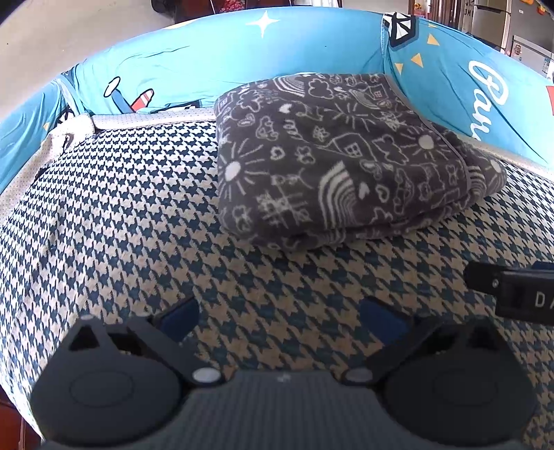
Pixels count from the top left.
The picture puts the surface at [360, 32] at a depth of 285 mm.
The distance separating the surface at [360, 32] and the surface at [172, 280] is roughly 419 mm.
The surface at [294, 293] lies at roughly 206 mm from the camera.
